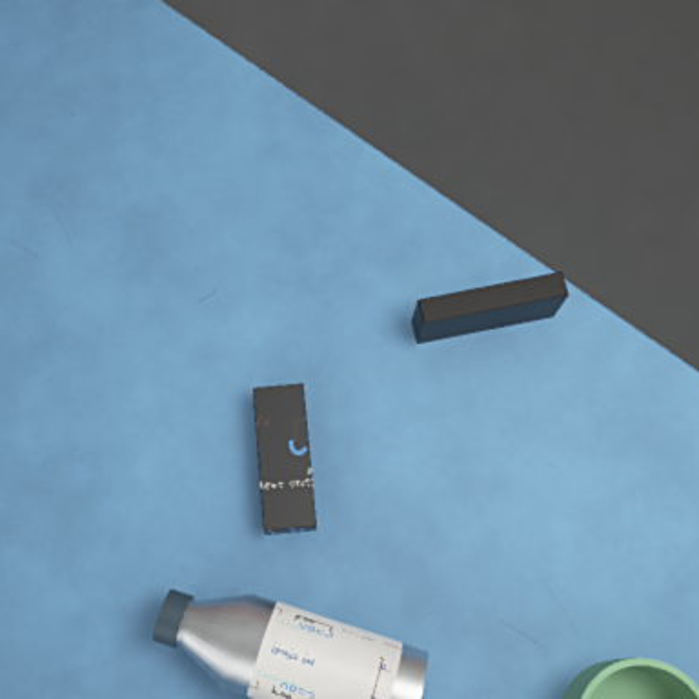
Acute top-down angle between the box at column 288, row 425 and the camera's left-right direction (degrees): 84
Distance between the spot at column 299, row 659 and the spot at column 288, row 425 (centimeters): 14
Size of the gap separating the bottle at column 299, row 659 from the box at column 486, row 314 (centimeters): 18
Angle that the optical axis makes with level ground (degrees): 73
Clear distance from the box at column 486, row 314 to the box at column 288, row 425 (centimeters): 8
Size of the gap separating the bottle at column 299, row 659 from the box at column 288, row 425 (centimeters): 4
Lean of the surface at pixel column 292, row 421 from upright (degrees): 90
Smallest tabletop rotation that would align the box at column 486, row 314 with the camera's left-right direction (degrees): 12
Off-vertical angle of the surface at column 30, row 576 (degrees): 90
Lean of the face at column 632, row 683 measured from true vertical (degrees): 90
